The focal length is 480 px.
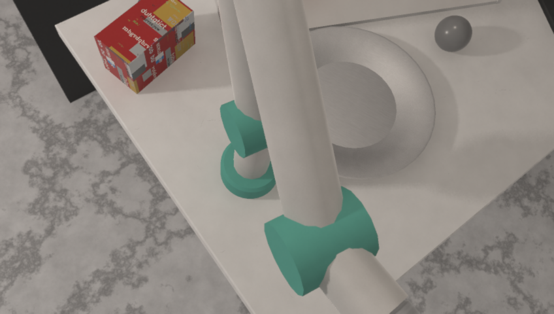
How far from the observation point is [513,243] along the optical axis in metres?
1.479

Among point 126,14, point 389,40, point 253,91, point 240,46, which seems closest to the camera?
point 240,46

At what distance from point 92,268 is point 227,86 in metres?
0.837

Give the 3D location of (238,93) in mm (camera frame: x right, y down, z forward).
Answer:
(-37, -60, 462)

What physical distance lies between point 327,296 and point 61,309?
1123mm

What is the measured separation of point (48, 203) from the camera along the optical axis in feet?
4.426

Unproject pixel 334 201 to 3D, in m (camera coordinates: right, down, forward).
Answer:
(0.040, 0.031, 0.340)

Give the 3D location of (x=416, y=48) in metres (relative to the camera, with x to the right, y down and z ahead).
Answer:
(0.222, -0.174, 0.769)

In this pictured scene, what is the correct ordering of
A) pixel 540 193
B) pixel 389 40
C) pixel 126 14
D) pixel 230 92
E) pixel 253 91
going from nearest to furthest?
pixel 253 91, pixel 126 14, pixel 230 92, pixel 389 40, pixel 540 193

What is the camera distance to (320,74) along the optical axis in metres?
0.722

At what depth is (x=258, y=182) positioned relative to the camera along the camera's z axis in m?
0.611

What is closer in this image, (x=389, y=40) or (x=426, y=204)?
(x=426, y=204)

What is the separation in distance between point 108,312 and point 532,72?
1.122 meters

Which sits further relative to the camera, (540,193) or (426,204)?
(540,193)

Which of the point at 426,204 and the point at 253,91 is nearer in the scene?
the point at 253,91

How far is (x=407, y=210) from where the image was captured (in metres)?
0.660

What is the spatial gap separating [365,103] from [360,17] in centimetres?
15.2

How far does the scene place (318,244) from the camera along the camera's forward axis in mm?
333

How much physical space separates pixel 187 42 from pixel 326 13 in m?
0.227

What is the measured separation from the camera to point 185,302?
1.294 m

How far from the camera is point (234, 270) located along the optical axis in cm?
60.0

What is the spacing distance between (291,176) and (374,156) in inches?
14.40

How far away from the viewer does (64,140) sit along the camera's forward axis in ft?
4.675
